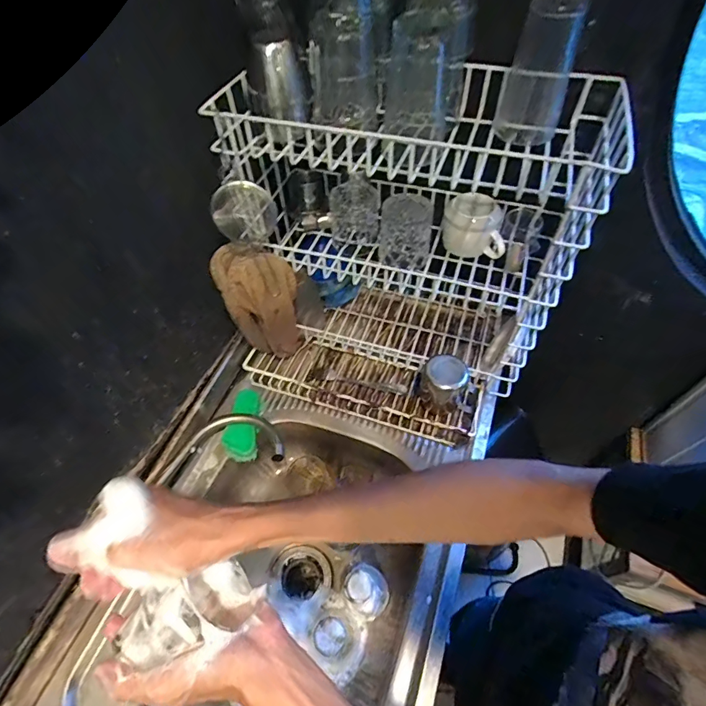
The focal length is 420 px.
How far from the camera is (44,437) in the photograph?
47.6cm

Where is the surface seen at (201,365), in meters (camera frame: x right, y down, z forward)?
(-0.263, 0.021, 0.726)

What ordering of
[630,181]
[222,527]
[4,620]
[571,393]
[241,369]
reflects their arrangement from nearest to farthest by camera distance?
[222,527] → [4,620] → [630,181] → [241,369] → [571,393]

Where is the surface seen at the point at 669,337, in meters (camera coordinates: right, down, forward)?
(0.628, -0.031, 0.830)

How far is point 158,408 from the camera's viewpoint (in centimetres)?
65.2

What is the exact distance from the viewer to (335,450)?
32.59 inches

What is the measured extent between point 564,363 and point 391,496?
0.82 metres

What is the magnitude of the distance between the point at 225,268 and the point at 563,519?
56.6cm

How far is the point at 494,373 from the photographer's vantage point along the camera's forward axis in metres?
0.74

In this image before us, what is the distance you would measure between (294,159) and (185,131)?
145 mm

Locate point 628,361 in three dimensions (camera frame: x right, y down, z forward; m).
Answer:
(0.612, 0.019, 0.927)

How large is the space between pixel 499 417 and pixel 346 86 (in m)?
0.86

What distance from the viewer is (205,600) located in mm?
354

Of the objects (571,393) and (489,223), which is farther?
(571,393)

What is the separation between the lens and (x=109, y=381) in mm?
545

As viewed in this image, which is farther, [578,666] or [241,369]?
[241,369]

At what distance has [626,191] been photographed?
59.9cm

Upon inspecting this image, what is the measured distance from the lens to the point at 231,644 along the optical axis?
0.29 meters

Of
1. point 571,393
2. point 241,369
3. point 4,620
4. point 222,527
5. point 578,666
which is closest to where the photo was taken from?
point 222,527

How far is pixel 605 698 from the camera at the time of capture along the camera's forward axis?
0.31 metres

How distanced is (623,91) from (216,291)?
0.61 m

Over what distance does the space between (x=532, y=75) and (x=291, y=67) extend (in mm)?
298

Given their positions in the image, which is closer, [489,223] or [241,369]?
[489,223]
